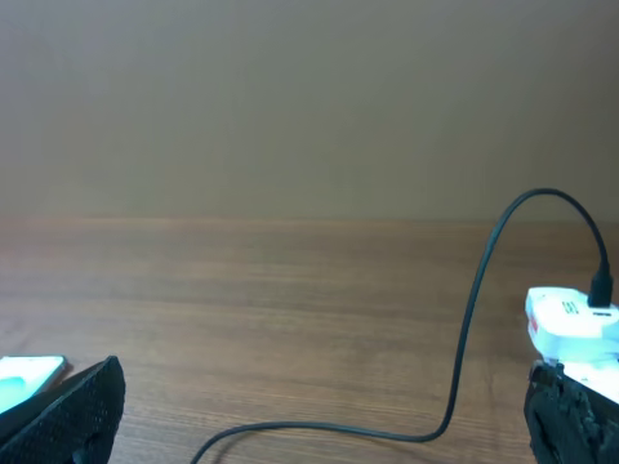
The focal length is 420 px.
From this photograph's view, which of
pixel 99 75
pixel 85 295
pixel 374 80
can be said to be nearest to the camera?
pixel 85 295

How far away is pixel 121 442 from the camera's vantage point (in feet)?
1.014

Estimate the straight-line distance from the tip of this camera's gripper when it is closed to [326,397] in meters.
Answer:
0.256

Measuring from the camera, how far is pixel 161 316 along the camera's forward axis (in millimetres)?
449

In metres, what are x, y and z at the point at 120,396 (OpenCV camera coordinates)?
(-0.043, 0.037, 0.097)

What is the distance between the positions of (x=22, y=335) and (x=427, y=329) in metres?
0.411

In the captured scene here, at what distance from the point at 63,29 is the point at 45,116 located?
0.468ft

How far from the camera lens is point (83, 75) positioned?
0.628 meters

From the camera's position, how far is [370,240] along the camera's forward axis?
1.865ft

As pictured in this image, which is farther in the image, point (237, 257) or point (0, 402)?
point (237, 257)

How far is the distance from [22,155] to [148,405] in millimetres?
578

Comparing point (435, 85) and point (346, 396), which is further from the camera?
point (435, 85)

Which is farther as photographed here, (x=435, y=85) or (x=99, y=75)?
(x=99, y=75)

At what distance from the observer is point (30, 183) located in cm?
73.5

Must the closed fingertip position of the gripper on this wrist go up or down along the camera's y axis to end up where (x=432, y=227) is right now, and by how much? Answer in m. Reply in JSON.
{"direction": "up", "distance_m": 0.041}

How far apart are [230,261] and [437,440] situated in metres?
0.340

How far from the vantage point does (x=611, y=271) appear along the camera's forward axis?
1.489 ft

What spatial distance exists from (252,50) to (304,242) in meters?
0.268

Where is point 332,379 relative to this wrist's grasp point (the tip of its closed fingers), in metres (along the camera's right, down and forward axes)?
(0.016, 0.088, 0.253)

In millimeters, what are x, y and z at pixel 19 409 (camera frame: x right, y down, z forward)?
(-48, 29, 70)

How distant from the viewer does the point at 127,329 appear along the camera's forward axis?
433 millimetres

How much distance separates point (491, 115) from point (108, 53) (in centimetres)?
53.9

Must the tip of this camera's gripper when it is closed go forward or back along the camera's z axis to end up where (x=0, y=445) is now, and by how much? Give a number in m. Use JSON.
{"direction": "back", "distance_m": 0.033}

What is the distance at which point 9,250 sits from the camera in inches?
24.97

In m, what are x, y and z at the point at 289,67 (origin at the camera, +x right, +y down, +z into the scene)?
(-0.026, -0.220, 0.561)

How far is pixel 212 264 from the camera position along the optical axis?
0.544 meters

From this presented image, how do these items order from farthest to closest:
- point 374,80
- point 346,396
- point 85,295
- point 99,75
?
1. point 99,75
2. point 374,80
3. point 85,295
4. point 346,396
